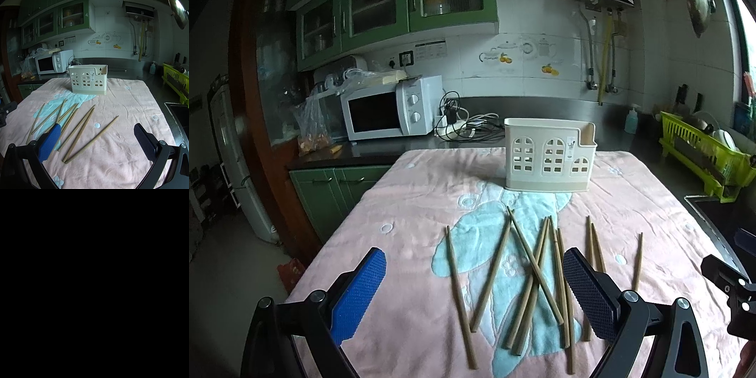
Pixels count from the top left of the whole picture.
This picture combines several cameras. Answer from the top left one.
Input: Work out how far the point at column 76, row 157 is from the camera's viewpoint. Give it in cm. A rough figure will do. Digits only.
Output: 19
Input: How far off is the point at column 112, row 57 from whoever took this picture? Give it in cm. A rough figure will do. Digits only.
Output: 110
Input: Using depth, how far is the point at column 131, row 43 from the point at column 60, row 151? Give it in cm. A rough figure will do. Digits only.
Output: 124
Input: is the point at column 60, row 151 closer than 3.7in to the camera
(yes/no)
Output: No.
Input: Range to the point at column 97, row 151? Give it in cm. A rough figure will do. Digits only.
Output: 20
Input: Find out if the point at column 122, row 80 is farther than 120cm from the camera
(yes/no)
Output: No.
